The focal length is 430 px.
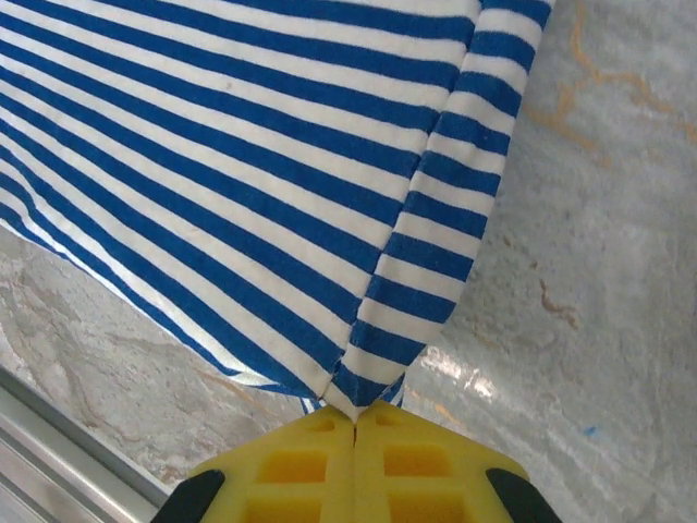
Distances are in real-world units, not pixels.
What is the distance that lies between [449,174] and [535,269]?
3.6 cm

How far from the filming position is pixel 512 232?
0.115 meters

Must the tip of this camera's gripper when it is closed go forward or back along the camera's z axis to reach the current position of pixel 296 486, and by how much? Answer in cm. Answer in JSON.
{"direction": "back", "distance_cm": 3.4}

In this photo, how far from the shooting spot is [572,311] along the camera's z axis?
0.114m

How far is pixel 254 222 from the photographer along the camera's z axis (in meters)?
0.122

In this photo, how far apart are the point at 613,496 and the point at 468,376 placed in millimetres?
52

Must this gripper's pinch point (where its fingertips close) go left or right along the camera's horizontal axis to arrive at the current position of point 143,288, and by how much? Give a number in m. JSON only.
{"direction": "left", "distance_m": 0.067}

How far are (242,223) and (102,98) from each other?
0.243 feet

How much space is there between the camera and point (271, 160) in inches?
4.80

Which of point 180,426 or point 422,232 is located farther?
point 180,426

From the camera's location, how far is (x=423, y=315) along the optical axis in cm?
10.4

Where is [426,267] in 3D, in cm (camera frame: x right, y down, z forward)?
(1.9, 0.1, 10.5)

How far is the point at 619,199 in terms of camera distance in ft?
0.344

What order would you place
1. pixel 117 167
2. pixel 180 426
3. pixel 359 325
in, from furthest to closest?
pixel 180 426, pixel 117 167, pixel 359 325

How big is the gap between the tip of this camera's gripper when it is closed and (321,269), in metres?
0.039

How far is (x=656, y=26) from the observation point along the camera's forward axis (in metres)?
0.096

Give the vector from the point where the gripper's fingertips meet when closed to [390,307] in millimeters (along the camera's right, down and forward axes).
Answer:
(9, -24, 9)

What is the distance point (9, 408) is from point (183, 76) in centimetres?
19.4

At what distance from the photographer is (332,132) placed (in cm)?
11.5

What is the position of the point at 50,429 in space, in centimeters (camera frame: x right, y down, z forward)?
(-14.6, 8.2, 20.5)

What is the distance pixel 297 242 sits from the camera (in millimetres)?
116

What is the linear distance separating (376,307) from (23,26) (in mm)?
168

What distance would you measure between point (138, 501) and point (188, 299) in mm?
125

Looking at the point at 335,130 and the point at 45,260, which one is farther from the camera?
the point at 45,260

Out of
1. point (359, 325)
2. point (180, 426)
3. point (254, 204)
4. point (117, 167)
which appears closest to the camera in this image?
point (359, 325)

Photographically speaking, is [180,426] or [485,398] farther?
[180,426]

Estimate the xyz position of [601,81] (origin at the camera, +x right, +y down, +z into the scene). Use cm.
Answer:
(6.0, -4.3, 10.1)
